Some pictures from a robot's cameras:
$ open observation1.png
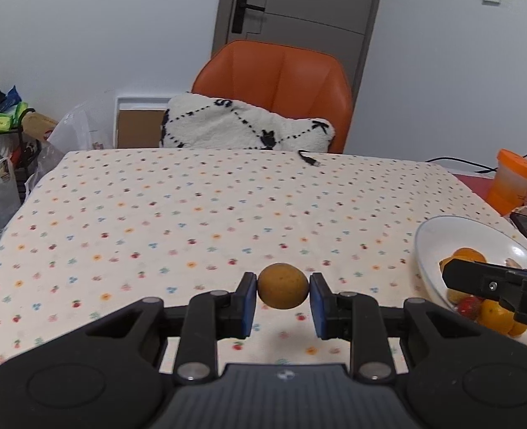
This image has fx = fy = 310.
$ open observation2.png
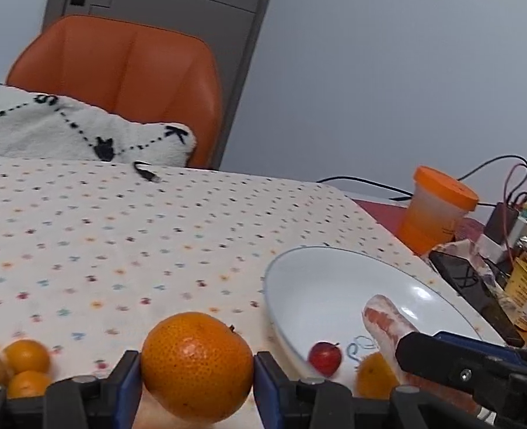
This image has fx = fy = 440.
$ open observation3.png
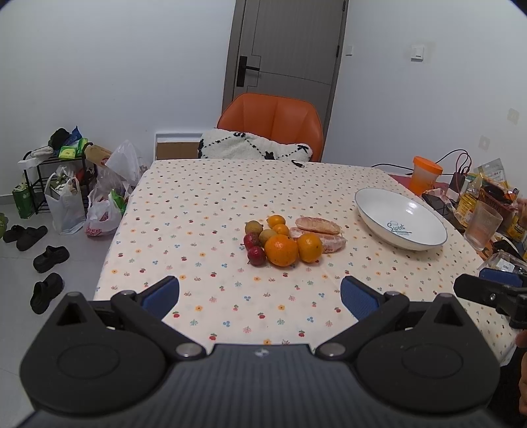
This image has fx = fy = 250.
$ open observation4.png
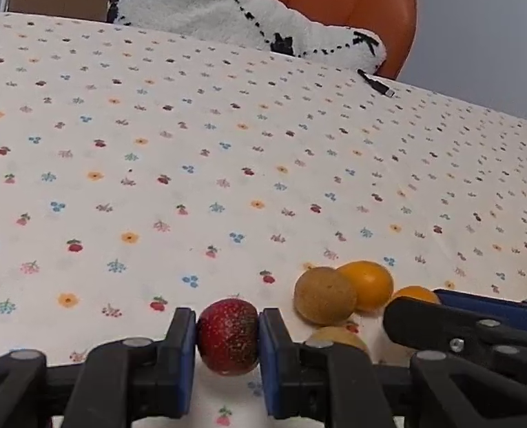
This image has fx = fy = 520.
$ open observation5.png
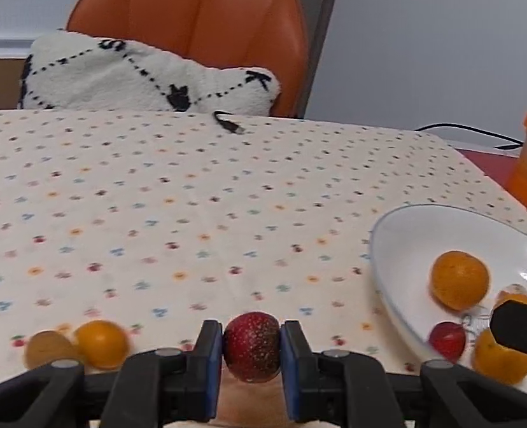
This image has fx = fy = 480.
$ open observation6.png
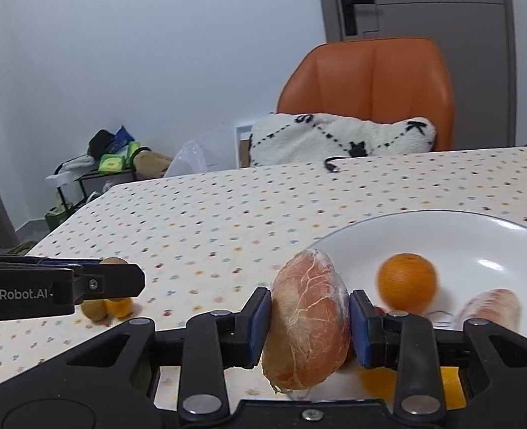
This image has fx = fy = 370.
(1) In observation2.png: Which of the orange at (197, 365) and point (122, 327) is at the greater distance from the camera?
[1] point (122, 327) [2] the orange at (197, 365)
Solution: [1] point (122, 327)
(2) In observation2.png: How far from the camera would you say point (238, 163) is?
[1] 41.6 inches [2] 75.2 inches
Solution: [2] 75.2 inches
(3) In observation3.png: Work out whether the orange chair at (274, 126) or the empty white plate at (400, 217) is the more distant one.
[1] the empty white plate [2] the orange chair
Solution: [2] the orange chair
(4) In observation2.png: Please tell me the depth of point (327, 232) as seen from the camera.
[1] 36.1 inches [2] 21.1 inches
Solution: [2] 21.1 inches
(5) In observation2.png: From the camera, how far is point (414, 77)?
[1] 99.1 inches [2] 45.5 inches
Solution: [2] 45.5 inches
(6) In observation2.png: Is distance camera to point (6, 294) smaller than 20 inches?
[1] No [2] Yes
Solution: [2] Yes
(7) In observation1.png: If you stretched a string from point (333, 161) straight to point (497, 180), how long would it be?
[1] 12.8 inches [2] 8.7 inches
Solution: [1] 12.8 inches
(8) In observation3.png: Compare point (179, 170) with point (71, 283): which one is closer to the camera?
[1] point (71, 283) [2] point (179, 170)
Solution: [2] point (179, 170)
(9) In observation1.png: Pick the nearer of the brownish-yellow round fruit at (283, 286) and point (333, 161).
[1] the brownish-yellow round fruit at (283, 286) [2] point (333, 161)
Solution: [1] the brownish-yellow round fruit at (283, 286)
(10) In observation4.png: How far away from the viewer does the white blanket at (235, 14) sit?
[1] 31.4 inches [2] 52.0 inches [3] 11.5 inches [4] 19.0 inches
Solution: [1] 31.4 inches
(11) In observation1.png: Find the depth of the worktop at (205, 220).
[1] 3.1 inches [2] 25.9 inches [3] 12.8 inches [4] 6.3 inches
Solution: [3] 12.8 inches
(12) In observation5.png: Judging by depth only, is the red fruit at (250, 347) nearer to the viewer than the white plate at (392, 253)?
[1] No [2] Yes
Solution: [2] Yes
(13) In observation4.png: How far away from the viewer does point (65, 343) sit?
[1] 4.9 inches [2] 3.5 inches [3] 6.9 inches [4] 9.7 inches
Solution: [3] 6.9 inches
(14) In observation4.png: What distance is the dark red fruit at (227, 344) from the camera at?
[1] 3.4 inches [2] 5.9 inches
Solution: [2] 5.9 inches
